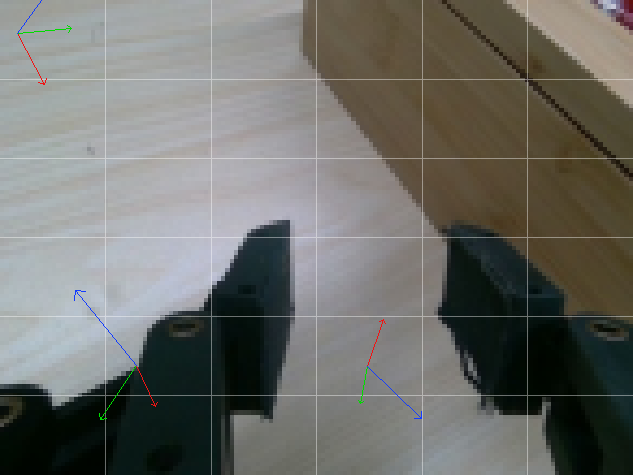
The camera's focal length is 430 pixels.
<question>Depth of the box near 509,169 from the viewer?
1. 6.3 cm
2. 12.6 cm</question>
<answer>2.</answer>
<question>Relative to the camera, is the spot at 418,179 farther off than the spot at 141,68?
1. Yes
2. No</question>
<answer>2.</answer>
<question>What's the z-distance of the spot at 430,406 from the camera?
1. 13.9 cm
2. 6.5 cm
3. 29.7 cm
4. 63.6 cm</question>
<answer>1.</answer>
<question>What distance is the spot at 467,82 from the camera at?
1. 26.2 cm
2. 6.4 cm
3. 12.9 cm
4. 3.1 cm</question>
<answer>3.</answer>
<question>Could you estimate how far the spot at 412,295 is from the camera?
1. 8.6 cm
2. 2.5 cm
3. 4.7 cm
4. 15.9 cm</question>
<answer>4.</answer>
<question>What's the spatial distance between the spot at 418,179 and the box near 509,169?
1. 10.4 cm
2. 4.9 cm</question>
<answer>2.</answer>
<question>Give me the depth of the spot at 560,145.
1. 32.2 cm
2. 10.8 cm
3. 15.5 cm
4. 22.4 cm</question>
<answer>2.</answer>
